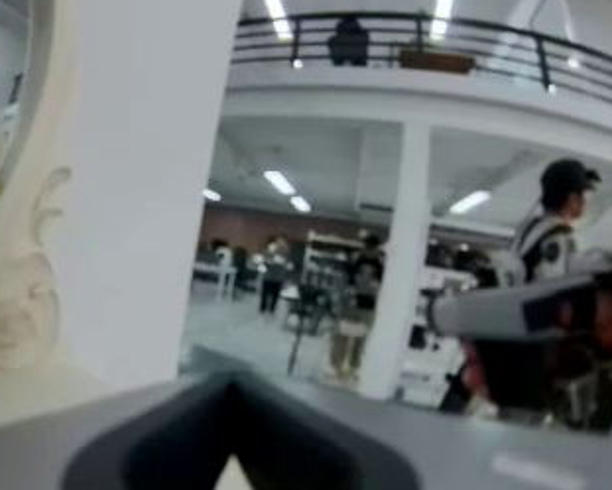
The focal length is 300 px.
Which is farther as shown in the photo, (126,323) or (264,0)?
(264,0)

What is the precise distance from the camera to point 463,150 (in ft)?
9.969

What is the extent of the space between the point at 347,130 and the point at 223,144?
1783 mm

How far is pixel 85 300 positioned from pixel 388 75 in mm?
2897

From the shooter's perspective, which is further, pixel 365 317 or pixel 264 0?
pixel 264 0

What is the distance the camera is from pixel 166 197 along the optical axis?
62.6 cm

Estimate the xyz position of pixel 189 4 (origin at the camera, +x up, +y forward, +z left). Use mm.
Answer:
(591, 553, 251)

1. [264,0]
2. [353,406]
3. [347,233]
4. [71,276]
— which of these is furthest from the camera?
[347,233]

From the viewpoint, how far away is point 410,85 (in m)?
2.472

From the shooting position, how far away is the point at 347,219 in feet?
21.029

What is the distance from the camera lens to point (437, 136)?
278.1 cm

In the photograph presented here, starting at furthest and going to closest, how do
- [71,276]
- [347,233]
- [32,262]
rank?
[347,233], [71,276], [32,262]

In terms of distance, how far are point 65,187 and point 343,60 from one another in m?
3.447

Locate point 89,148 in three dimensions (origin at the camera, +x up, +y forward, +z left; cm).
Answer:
(15.2, 36.5, 33.2)

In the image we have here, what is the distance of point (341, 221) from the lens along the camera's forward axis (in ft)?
21.063

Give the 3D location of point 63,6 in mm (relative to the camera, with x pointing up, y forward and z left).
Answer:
(321, 233, 298)

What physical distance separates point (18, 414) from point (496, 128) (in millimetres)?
3229

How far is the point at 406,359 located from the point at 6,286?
3239mm

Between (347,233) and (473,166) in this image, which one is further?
(347,233)

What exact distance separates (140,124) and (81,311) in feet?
1.219

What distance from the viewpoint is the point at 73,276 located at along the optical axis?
37.5 centimetres

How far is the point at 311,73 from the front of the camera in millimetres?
2591

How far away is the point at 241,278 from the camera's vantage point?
231.66 inches
